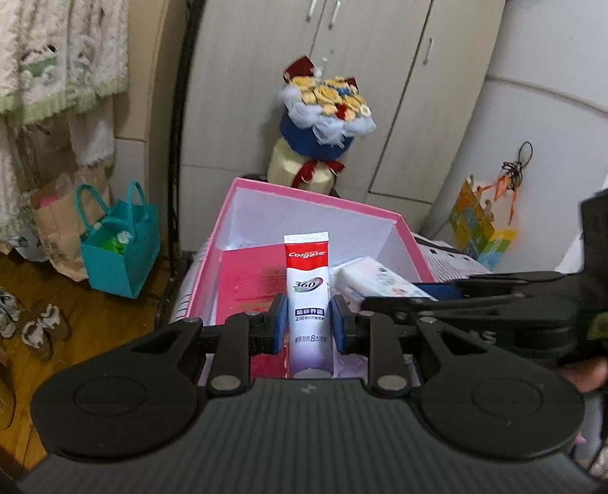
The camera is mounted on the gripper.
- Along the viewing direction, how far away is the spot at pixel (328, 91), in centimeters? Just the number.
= 62.8
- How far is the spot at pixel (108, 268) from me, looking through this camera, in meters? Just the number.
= 0.696
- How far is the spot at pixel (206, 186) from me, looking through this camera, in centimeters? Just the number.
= 96.1
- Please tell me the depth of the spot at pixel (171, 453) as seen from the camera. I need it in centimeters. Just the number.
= 3.6
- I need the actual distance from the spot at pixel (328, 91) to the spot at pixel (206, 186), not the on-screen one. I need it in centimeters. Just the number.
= 55.5
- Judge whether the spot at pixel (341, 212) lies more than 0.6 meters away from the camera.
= No
